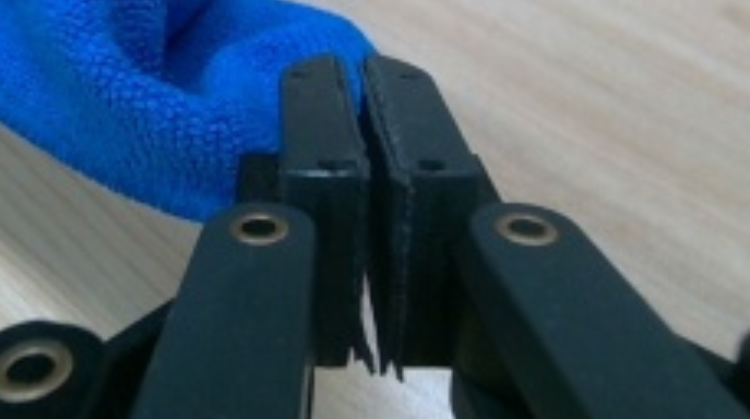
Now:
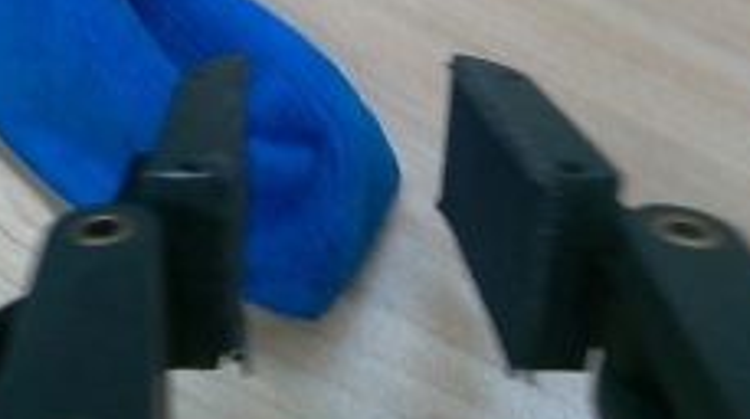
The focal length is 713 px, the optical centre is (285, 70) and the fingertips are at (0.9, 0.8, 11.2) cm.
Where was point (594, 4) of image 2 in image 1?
[695, 58]
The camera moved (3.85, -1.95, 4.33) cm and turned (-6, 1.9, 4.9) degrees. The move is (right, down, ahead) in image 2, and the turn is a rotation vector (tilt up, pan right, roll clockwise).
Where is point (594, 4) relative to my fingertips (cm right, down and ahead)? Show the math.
Same point in image 1: (695, 58)
Lens distortion: small
Without the rotation = (695, 58) rotated by (6, -1.9, -4.9) degrees = (662, -50)
Parallax in x = 662 - 594 = 68 px
Pixels from centre = 662 - 285 = 377 px
Depth = (focal length * move right - pixels from centre * move ahead) / parallax = (713 * 3.85 - 377 * 4.33) / 68 = (2745.05 - 1632.41) / 68 = 1112.64 / 68 = 16.4 cm
Right of the camera = (x - centre x) * depth / focal length = (594 - 285) * 16.4 / 713 = 7.1 cm
Down from the camera = (y - centre y) * depth / focal length = (4 - 70) * 16.4 / 713 = -1.5 cm
From the fingertips = (right, down, depth) - fingertips = (7.1, -1.5, 16.4) - (0.9, 0.8, 11.2) = (6.2, -2.3, 5.2) cm
Would closing now pinch that exact spot? no
